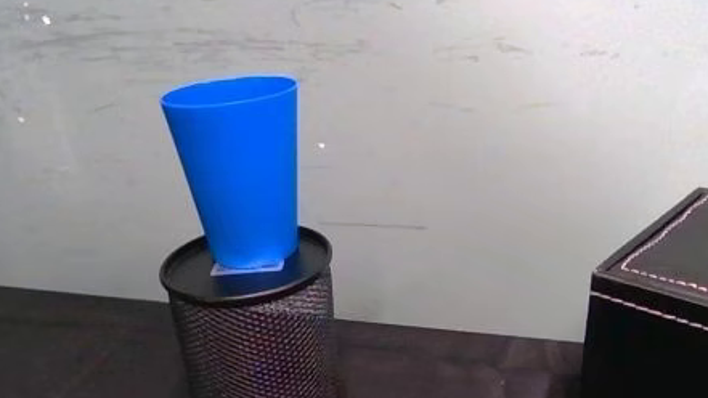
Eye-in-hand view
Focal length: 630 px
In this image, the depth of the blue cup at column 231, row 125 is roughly 27 centimetres.
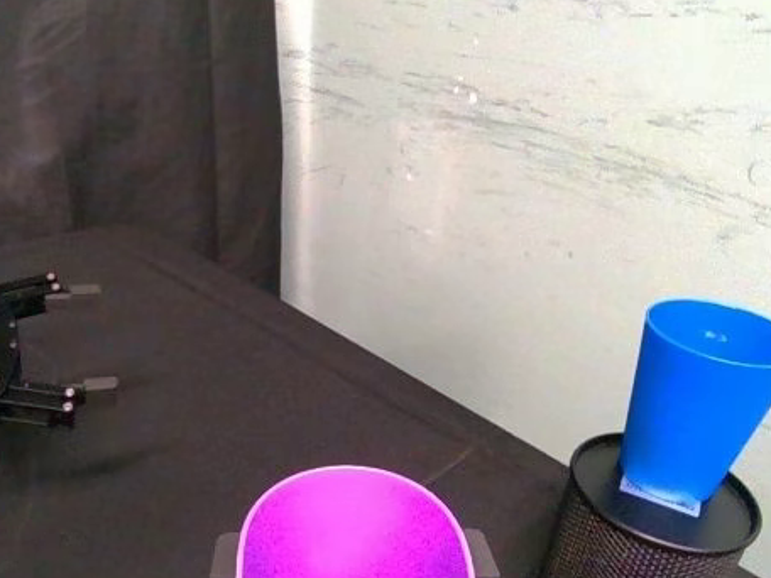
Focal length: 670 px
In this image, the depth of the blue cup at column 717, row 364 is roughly 27 centimetres.
